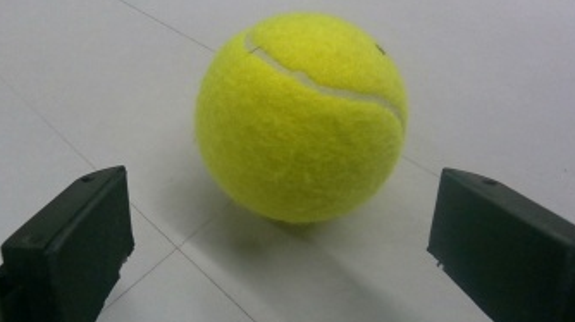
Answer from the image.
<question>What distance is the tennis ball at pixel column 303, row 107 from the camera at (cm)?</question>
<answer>9.3 cm.</answer>
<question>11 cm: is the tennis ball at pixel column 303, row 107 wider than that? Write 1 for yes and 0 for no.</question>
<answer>0</answer>
